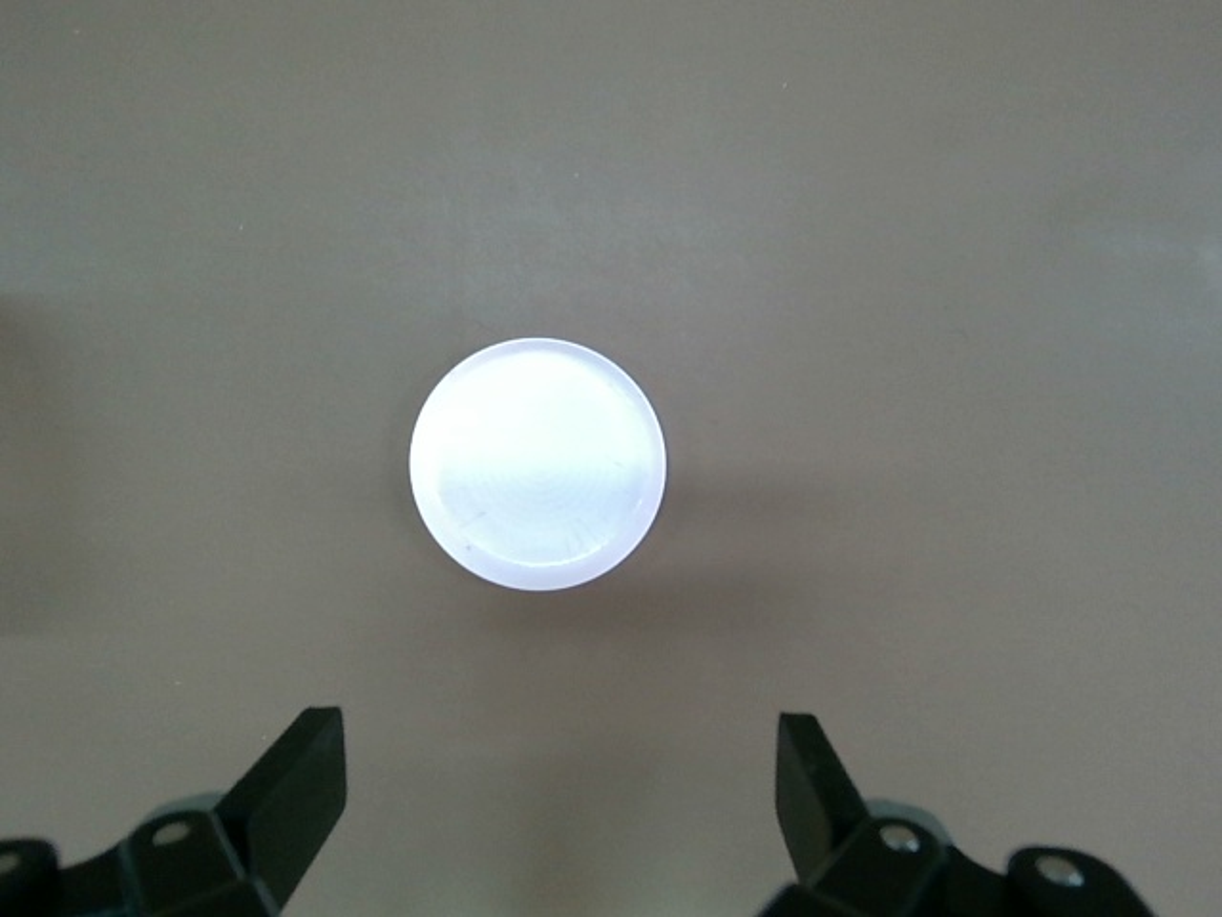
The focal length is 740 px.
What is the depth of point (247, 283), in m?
0.528
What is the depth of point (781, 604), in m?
0.576
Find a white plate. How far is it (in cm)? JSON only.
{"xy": [537, 463], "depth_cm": 55.2}
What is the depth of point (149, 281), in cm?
52.5
